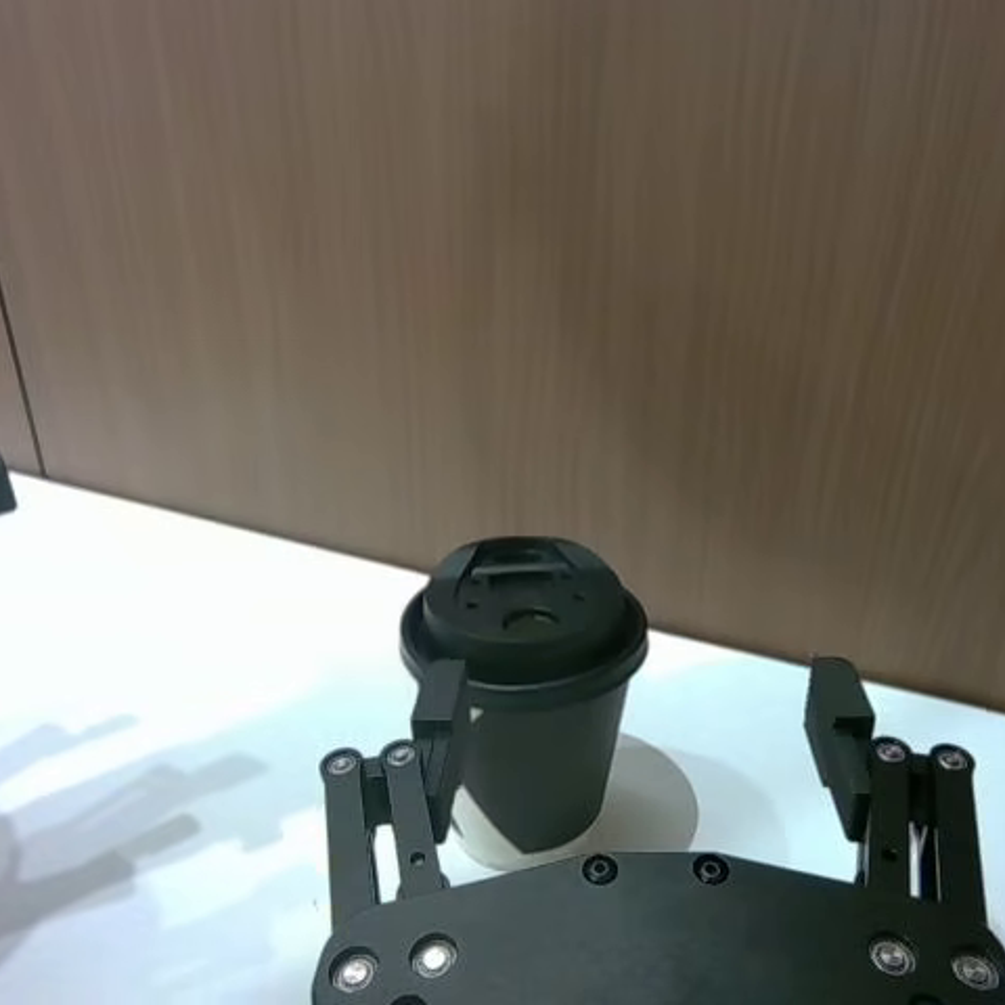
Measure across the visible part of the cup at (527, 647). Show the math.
Actual size ≈ 12.0 cm
Edges: (495, 538), (583, 837)
Apparent size = √((583 - 495)² + (837 - 538)²) = 312 px
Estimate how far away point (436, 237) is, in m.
0.436
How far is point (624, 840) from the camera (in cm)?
33.2
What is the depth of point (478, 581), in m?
0.303
